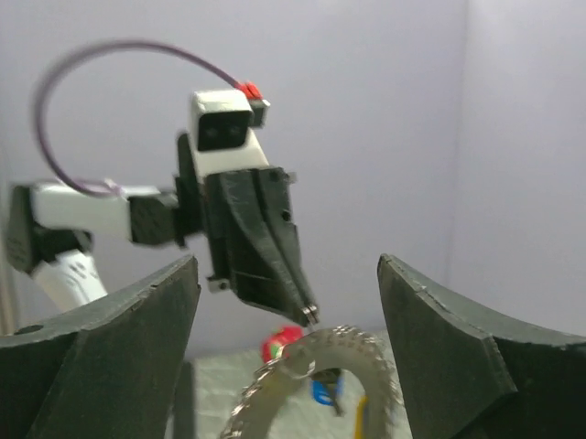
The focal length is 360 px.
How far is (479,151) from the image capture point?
0.880 meters

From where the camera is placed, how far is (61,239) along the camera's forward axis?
0.492 meters

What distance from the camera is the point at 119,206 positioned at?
39.5cm

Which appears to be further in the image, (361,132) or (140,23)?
(361,132)

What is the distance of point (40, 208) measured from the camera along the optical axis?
45.9 cm

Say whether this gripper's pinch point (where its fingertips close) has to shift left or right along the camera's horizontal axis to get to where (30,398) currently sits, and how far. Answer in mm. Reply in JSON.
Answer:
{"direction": "left", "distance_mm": 39}

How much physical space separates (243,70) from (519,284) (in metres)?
0.765

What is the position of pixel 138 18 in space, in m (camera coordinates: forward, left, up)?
(0.662, 0.300, 0.370)

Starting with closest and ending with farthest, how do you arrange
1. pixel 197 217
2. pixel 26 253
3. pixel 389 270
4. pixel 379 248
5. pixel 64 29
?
pixel 389 270
pixel 197 217
pixel 26 253
pixel 64 29
pixel 379 248

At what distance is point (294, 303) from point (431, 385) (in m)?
0.140

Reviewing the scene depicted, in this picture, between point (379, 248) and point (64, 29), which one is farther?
point (379, 248)

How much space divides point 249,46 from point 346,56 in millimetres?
218

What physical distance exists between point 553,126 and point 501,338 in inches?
31.98

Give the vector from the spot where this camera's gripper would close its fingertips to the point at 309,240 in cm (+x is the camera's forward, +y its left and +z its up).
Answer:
(70.9, -2.7, -3.7)

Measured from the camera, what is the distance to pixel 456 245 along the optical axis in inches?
38.68

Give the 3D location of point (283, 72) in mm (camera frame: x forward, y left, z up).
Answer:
(763, 35, 308)

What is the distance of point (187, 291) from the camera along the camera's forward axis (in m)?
0.132

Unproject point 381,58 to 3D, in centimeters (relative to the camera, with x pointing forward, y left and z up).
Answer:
(82.4, -18.8, 36.5)

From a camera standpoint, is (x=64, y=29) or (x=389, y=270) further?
(x=64, y=29)

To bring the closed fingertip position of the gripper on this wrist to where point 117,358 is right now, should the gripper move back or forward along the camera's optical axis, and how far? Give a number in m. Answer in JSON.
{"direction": "back", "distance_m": 0.066}

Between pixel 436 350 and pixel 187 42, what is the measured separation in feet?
2.491

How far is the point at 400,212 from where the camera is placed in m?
0.921

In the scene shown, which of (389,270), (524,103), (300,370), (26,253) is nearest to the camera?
(389,270)

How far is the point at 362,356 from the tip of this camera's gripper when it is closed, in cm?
11.0

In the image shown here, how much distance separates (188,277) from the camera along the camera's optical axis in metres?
0.132

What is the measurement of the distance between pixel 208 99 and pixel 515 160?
0.759 m

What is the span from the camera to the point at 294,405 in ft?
2.127
